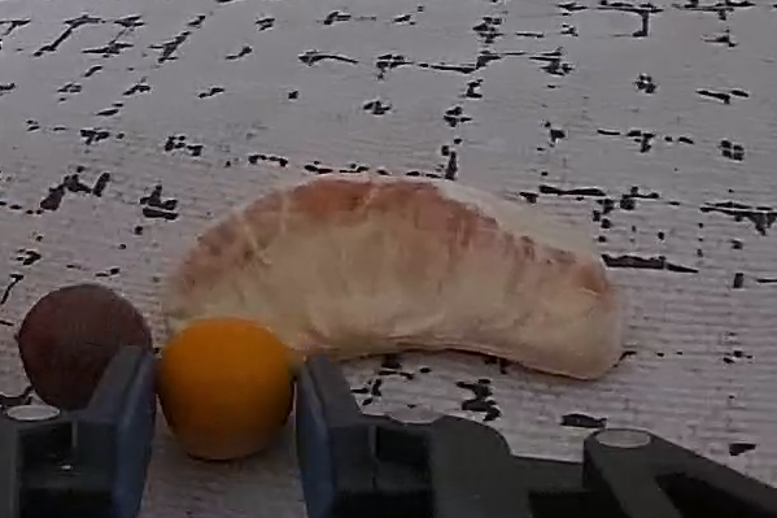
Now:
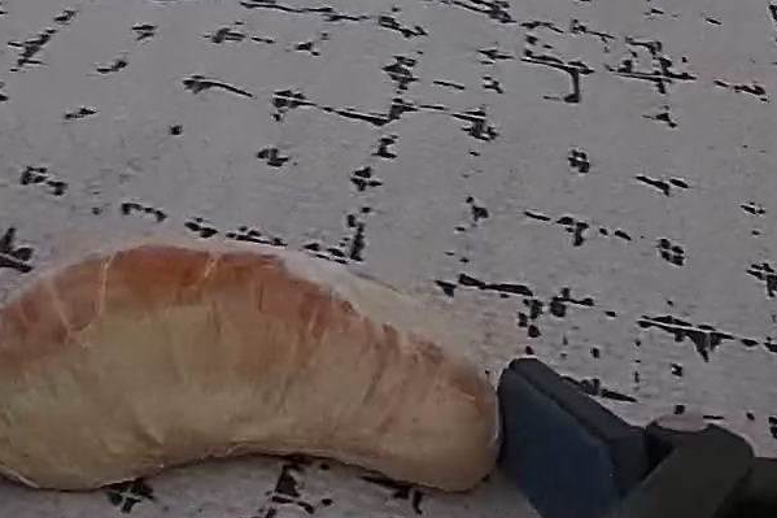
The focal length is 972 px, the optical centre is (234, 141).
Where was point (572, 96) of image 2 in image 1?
[641, 32]
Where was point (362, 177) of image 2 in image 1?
[453, 115]
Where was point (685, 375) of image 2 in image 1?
[743, 249]
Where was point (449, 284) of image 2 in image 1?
[531, 194]
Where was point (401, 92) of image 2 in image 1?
[487, 46]
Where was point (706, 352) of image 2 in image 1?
[763, 228]
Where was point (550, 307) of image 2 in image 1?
[620, 203]
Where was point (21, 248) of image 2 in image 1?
[167, 200]
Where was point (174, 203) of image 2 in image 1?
[293, 151]
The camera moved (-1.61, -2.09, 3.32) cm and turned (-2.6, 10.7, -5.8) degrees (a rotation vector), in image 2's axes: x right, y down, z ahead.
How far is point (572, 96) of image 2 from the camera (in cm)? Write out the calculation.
Match in image 1: (641, 32)
Lens distortion: too large to triangulate
Depth by eye ≈ 22.2 cm
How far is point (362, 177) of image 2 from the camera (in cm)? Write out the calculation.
Match in image 1: (453, 115)
Lens distortion: small
With the camera's turn undone = (453, 115) rotated by (2.6, -10.7, 5.8) degrees = (272, 85)
Disparity in y = 85 − 177 = -92 px
Pixels from centre = 85 − 141 = -56 px
Depth = (focal length × move down − pixels from centre × move ahead) ÷ disparity = (972 × (-2.09) − (-56) × 3.32) ÷ (-92) = (-2031.48 − (-185.92)) ÷ (-92) = -1845.56 ÷ (-92) = 20.1 cm
